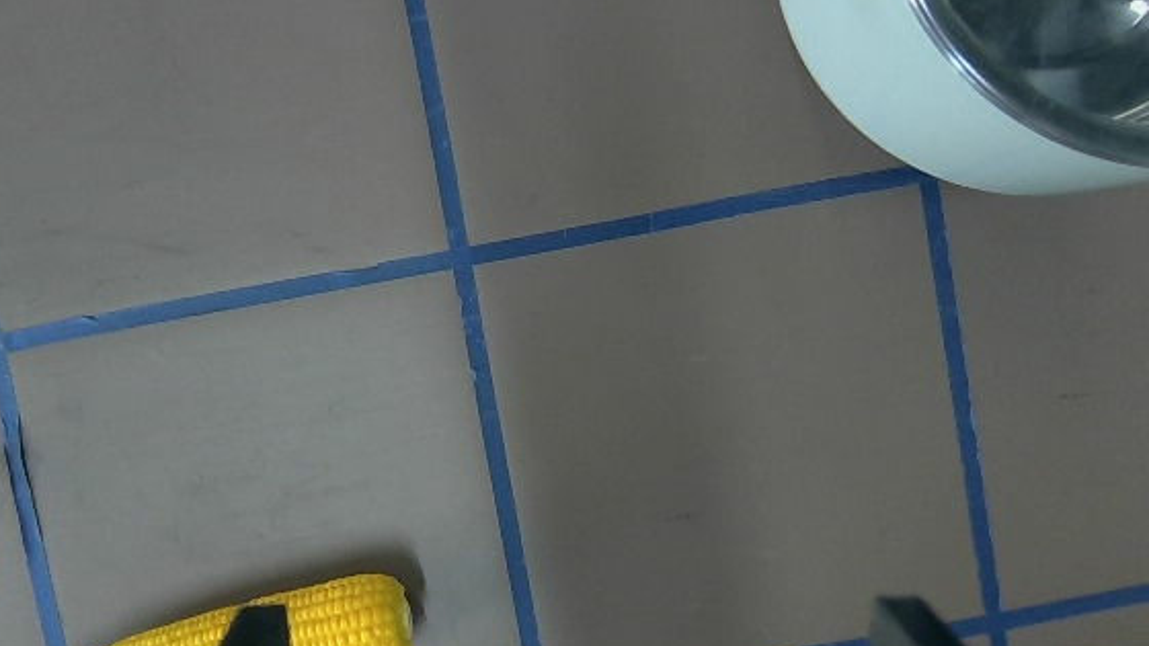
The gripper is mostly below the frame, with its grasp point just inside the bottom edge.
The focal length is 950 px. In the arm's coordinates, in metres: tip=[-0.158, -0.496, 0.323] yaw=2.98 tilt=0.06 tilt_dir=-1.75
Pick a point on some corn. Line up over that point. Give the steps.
Corn: pixel (327, 632)
Going straight down, the gripper lands at: (523, 369)
Gap right in the picture ≈ -0.093 m
Gap up in the picture ≈ -0.117 m
Picture right, in the arm's axes = (cos(yaw), sin(yaw)) = (cos(2.98), sin(2.98)) = (-0.987, 0.161)
Picture up, in the arm's axes = (-sin(yaw), cos(yaw)) = (-0.161, -0.987)
Move = gap right × picture right + gap up × picture up = -0.093 × (-0.987, 0.161) + (-0.117) × (-0.161, -0.987) = (0.111, 0.101) m
Target = tip + move = (-0.158, -0.496) + (0.111, 0.101) = (-0.047, -0.395) m
Distance to move = √(0.111² + 0.101²) = 0.150 m
Lined up to begin with (within 0.02 m)? 0.150 ≥ 0.02, so no
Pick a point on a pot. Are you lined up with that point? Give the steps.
Pot: pixel (944, 93)
Going straight down, the gripper lands at: (523, 369)
Gap right in the picture ≈ 0.159 m
Gap up in the picture ≈ 0.118 m
Picture right, in the arm's axes = (cos(yaw), sin(yaw)) = (cos(2.98), sin(2.98)) = (-0.987, 0.161)
Picture up, in the arm's axes = (-sin(yaw), cos(yaw)) = (-0.161, -0.987)
Move = gap right × picture right + gap up × picture up = 0.159 × (-0.987, 0.161) + 0.118 × (-0.161, -0.987) = (-0.176, -0.091) m
Target = tip + move = (-0.158, -0.496) + (-0.176, -0.091) = (-0.334, -0.587) m
Distance to move = √((-0.176)² + (-0.091)²) = 0.198 m
Lined up (within 0.02 m)? 0.198 ≥ 0.02, so no
